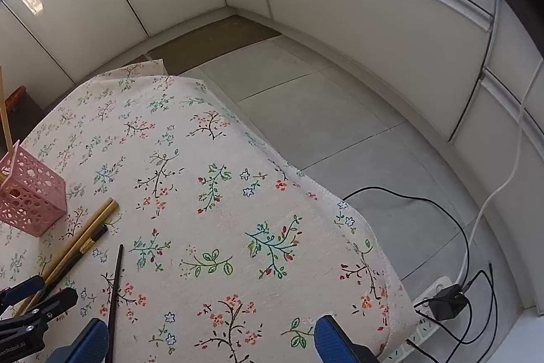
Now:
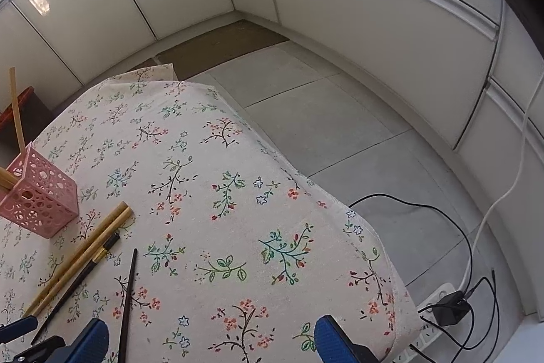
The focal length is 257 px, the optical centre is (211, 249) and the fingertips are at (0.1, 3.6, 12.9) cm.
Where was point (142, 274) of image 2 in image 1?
[128, 270]
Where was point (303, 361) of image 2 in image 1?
[292, 359]
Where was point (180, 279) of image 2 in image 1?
[165, 275]
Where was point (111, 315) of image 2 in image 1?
[98, 312]
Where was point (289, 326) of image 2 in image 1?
[277, 322]
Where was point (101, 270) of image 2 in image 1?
[88, 267]
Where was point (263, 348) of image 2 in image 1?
[251, 344]
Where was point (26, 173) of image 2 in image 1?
[13, 171]
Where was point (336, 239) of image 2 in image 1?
[327, 232]
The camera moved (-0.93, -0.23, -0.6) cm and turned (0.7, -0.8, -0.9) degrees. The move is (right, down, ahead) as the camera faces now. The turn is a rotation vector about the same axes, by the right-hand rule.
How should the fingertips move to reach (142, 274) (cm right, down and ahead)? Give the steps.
Same point in image 1: (128, 270)
Lens distortion: too large to triangulate
Depth by eye ≈ 24.3 cm
Right of the camera ≈ -6.7 cm
Down from the camera ≈ 2.4 cm
Offset = (right, down, depth) - fingertips = (-6.7, 2.4, 24.3) - (0.1, 3.6, 12.9) = (-6.8, -1.2, 11.4) cm
Would the fingertips close on that exact spot? no
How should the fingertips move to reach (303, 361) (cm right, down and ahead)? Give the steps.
Same point in image 1: (292, 359)
Lens distortion: too large to triangulate
Depth by eye ≈ 17.3 cm
Right of the camera ≈ 6.9 cm
Down from the camera ≈ 8.6 cm
Offset = (right, down, depth) - fingertips = (6.9, 8.6, 17.3) - (0.1, 3.6, 12.9) = (6.8, 5.0, 4.4) cm
Would the fingertips close on that exact spot? no
